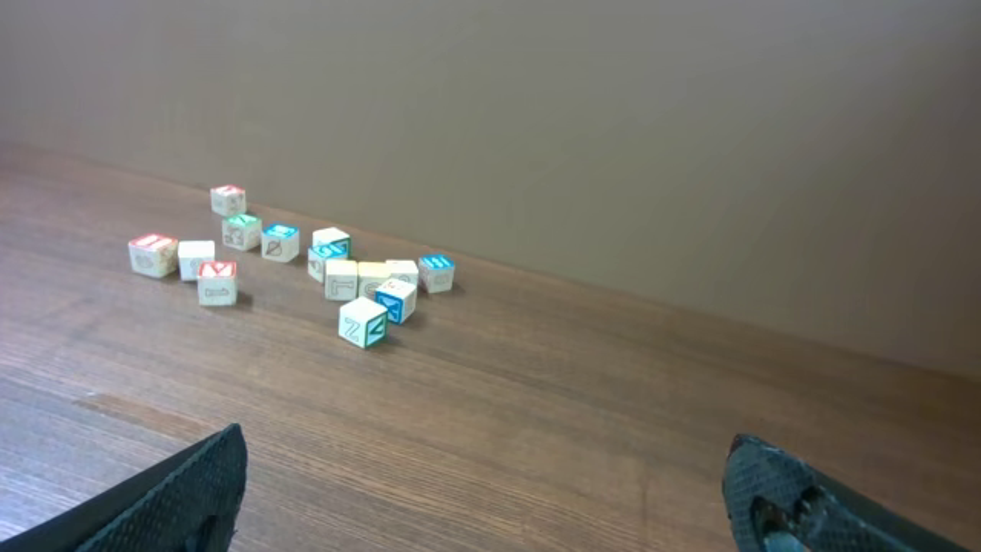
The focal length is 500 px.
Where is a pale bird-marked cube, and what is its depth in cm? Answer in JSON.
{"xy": [362, 321], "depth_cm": 42.0}
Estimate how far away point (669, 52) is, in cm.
52.0
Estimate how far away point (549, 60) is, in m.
0.546
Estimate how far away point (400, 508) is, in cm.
29.7
